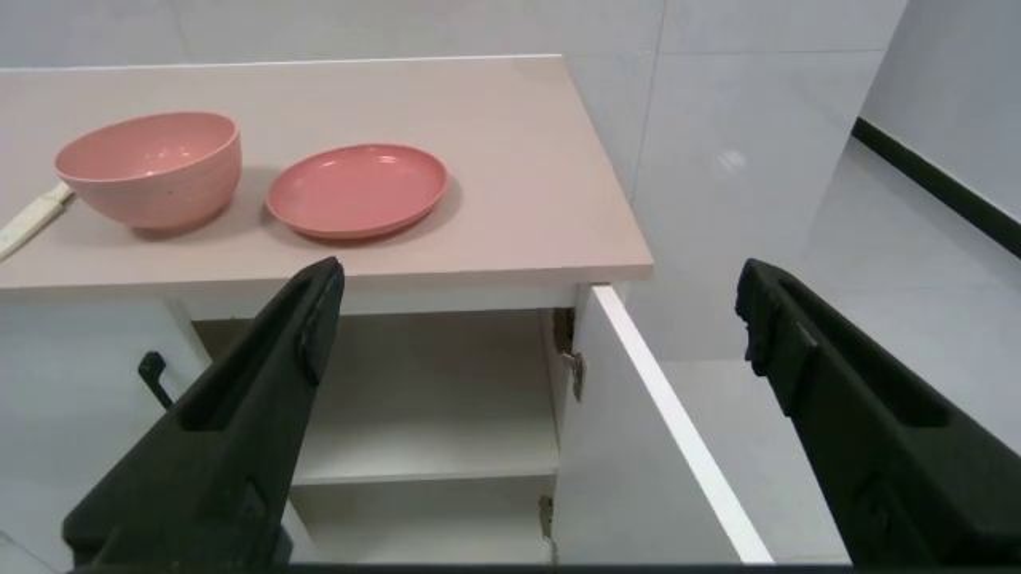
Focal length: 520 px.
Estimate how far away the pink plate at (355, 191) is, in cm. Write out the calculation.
Real size ~ 17.0 cm
Opposite edges: (267, 203), (447, 180)
Apparent size = sqrt((447 - 267)**2 + (203 - 180)**2) = 181 px
Depth = focal length * real size / apparent size = 520 * 17.0 / 181 = 48.8 cm
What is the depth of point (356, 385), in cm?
78.8
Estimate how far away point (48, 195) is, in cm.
51.7
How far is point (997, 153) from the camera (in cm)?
155.8
